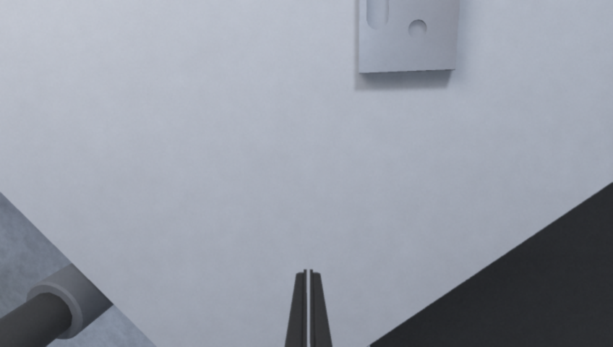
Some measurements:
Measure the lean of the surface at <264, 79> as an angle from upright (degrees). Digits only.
90
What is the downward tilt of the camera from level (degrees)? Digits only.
72
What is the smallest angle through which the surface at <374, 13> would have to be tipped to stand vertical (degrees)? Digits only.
90
